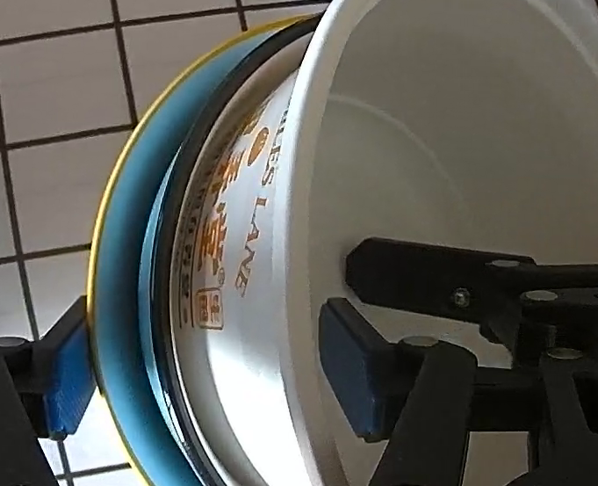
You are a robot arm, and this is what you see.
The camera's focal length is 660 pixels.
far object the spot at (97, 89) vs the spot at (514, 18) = the spot at (97, 89)
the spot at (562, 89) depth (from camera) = 0.158 m
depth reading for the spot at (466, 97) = 0.162 m
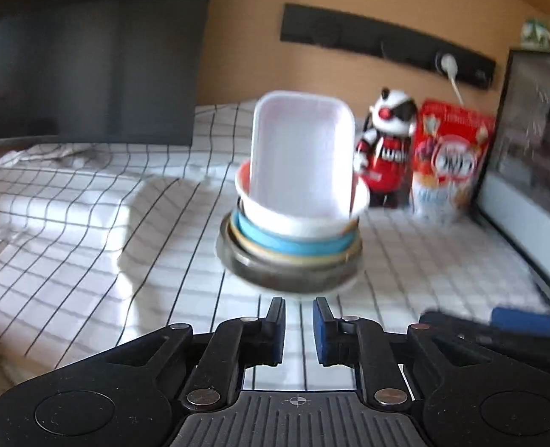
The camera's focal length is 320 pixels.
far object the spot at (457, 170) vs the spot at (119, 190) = the spot at (457, 170)
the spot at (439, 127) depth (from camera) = 0.539 m
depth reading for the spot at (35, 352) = 0.235 m
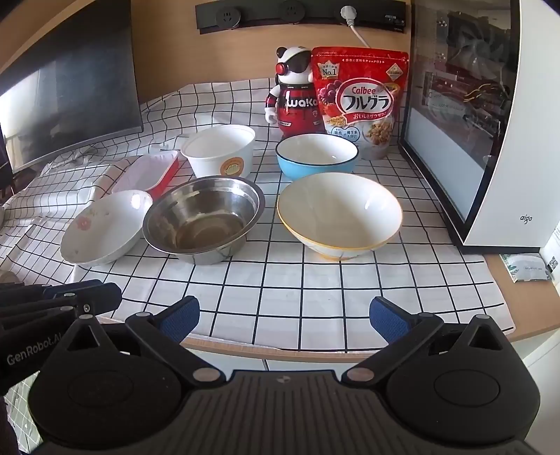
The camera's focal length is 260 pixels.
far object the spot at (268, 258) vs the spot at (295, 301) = the spot at (268, 258)
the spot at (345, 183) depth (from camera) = 0.362 m
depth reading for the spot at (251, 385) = 0.052 m
